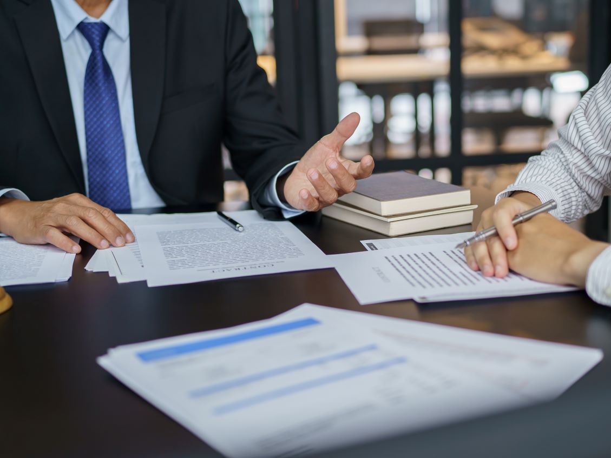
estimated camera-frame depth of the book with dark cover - 1.38 m
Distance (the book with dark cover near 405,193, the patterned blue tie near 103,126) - 0.62 m
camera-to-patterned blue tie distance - 1.72 m
